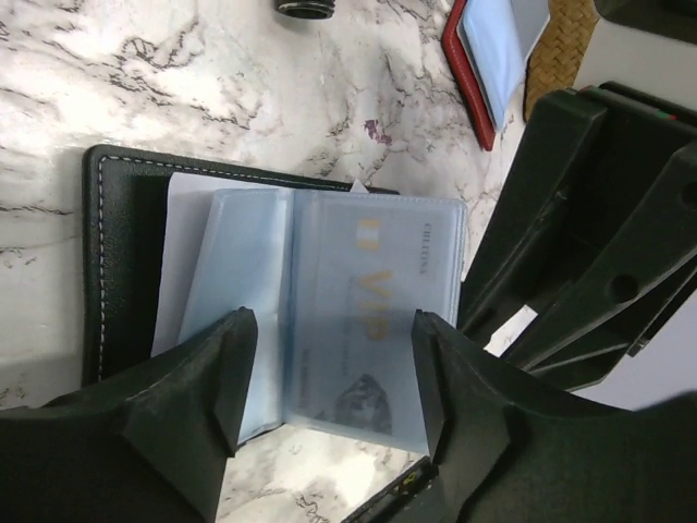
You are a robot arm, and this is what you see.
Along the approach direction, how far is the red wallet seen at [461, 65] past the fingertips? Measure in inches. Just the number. 7.3
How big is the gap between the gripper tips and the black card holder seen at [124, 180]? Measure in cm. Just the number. 7.7
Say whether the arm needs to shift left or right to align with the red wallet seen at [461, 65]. right
